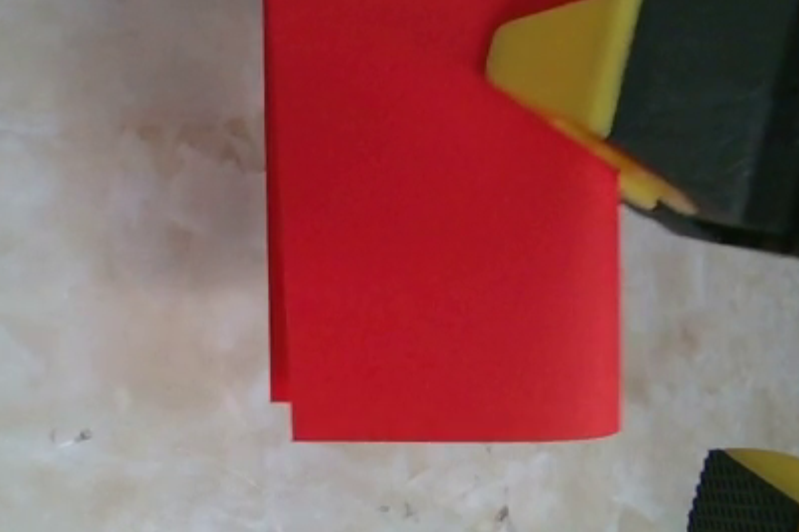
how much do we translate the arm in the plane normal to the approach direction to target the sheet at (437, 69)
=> 32 mm right, then 13 mm up.
